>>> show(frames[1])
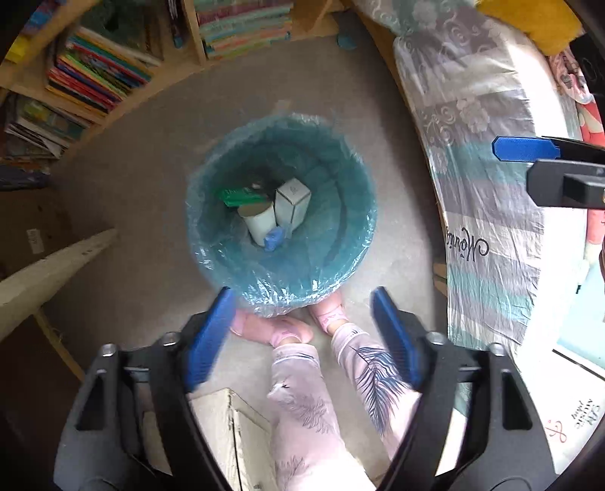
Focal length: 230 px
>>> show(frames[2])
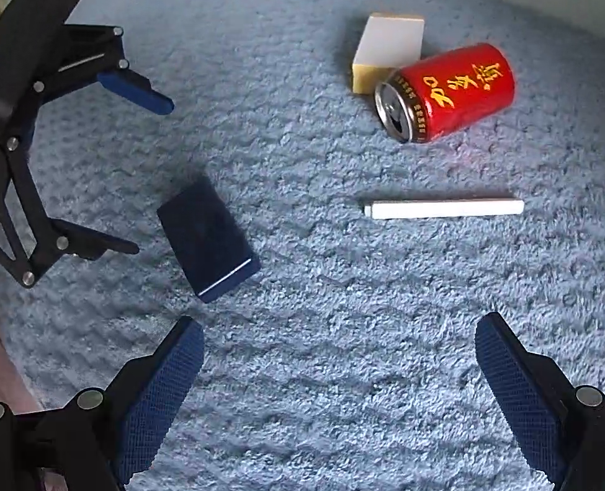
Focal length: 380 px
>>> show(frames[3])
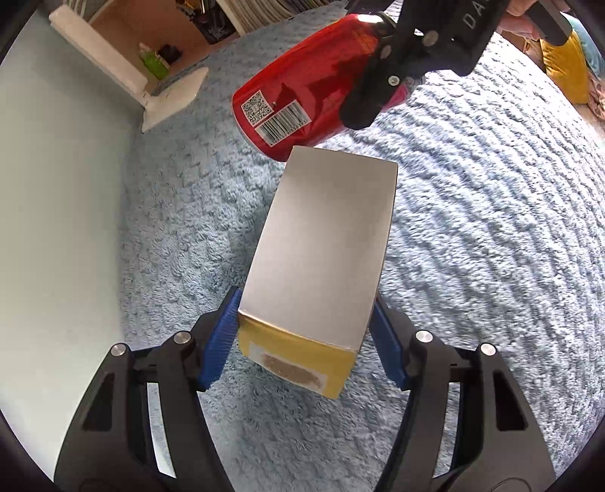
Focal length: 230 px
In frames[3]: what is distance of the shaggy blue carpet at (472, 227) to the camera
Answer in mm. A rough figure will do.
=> 118
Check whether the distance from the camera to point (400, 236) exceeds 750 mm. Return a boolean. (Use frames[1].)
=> False
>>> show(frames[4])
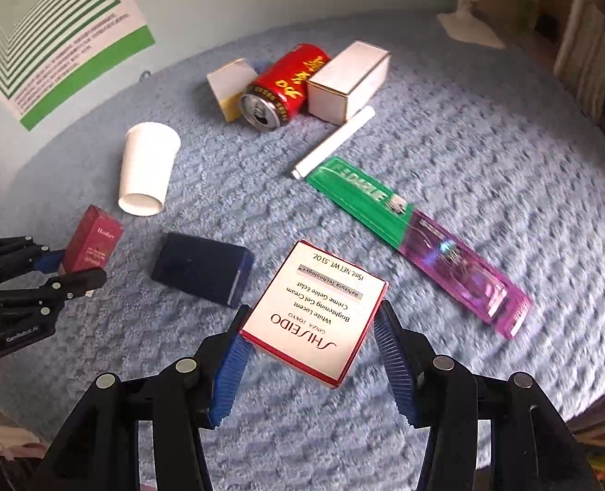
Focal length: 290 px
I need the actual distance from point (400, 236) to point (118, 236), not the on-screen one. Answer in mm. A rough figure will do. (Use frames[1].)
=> 555
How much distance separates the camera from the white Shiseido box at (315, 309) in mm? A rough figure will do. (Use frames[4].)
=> 87
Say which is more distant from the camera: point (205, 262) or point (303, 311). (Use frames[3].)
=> point (205, 262)
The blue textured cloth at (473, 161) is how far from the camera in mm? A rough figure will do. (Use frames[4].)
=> 215
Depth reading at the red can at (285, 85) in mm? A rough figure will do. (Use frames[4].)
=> 232
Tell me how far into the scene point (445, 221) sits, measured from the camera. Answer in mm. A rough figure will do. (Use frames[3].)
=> 125
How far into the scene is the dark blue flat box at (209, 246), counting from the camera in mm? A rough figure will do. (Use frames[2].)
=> 246
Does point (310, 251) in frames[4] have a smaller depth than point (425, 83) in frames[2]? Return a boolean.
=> True
